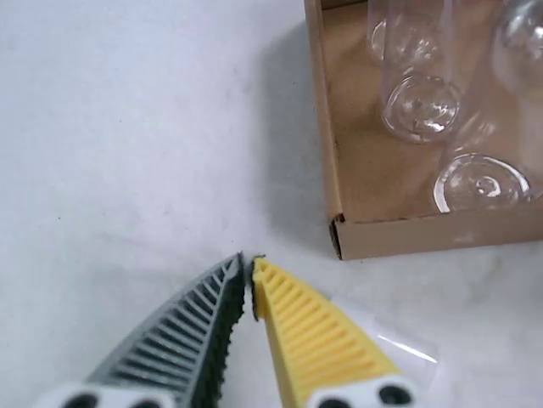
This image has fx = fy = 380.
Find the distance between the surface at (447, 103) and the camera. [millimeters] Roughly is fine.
184
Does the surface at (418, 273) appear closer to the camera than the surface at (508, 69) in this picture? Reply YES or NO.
YES
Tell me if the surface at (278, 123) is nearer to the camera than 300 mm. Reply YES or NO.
YES
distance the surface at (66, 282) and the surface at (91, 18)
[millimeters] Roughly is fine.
197
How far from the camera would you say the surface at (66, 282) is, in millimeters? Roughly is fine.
194
